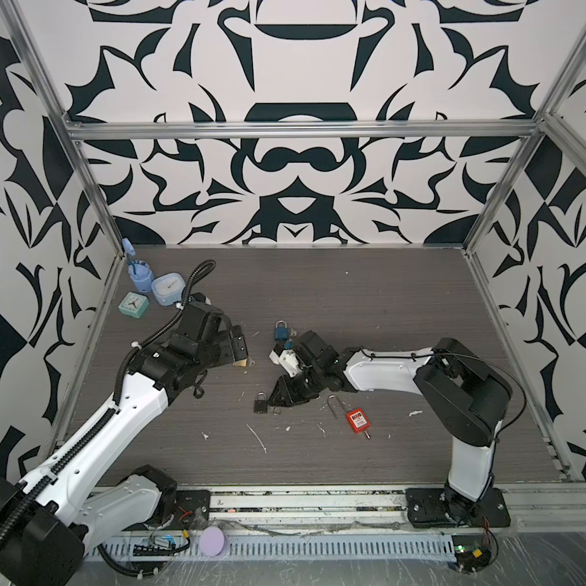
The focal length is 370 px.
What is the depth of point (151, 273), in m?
1.101
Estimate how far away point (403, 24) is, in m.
0.793
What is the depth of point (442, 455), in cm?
82.6
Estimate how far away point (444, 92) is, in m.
0.907
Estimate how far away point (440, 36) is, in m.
0.812
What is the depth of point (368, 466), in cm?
81.6
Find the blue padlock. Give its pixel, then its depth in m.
(281, 334), 1.017 m
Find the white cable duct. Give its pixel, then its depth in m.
(102, 549), 0.706 m
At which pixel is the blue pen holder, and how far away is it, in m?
(141, 274), 1.061 m
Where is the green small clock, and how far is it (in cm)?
(133, 304), 105.7 cm
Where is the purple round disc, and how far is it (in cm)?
(213, 542), 64.3 cm
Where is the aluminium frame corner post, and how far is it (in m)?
(13, 11), 0.751 m
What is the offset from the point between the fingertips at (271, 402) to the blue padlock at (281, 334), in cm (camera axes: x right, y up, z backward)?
2.3, 14.7, -12.5
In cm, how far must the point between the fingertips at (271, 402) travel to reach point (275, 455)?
11.8
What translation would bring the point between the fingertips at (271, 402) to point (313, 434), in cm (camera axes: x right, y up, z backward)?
9.8, -6.6, 3.0
